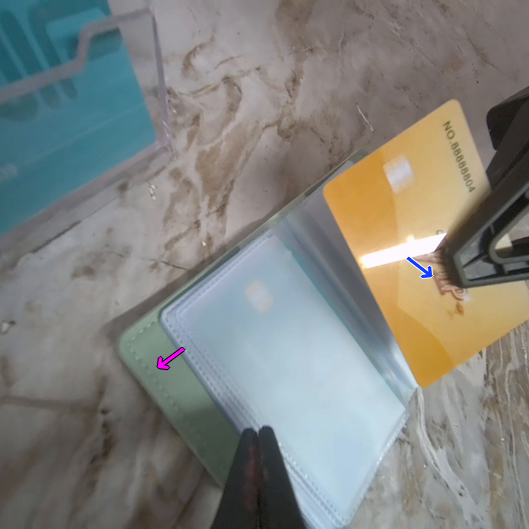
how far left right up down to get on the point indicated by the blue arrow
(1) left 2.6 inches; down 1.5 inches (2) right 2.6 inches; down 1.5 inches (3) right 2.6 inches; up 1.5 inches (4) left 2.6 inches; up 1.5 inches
(3) right 2.6 inches; up 1.5 inches
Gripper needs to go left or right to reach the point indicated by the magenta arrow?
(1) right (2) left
(2) left
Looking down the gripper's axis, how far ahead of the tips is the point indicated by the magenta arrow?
0.6 inches
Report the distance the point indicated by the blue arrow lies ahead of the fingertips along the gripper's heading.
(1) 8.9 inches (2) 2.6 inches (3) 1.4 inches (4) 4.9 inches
(3) 1.4 inches
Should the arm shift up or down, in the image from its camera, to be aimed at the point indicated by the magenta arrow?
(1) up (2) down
(1) up
